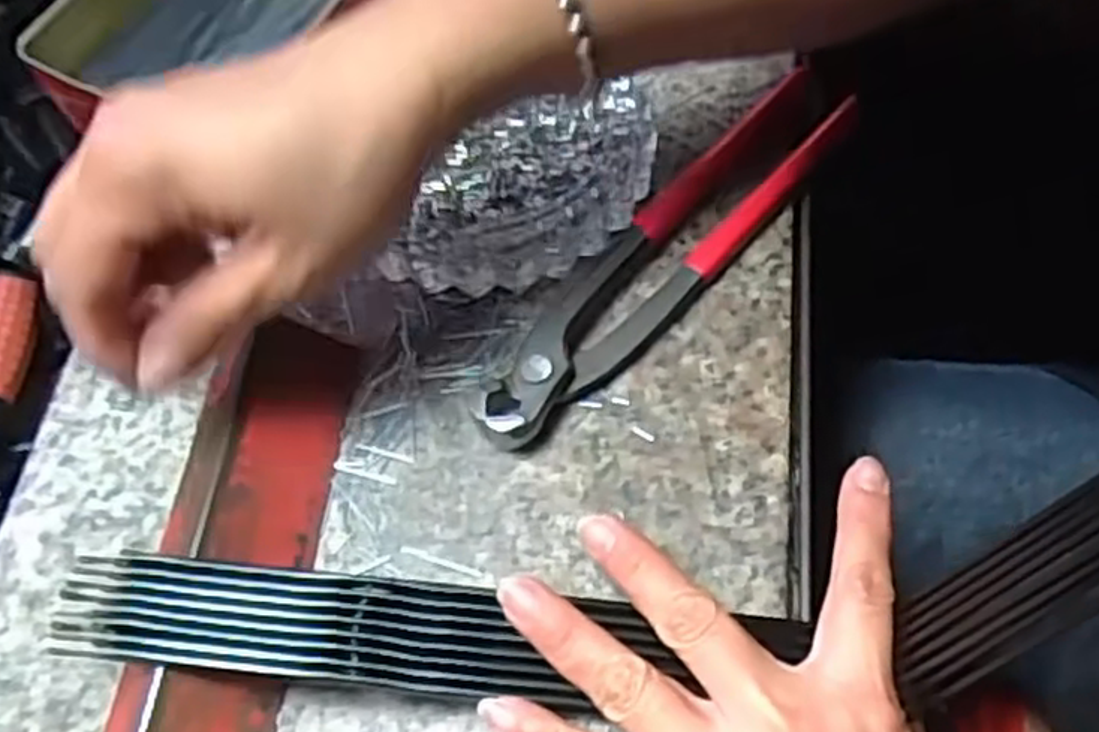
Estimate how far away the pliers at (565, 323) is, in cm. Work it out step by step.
Edge pixels: (847, 97), (498, 445)
Real size parallel to the image plane ≈ 18.1 cm
Size in pixels = √((847 − 498)² + (445 − 97)²) = 493 px
Focal length ≈ 1010 px
Distance = focal length × real size / size in pixels = 1010 × 18.1 / 493 = 37.1 cm
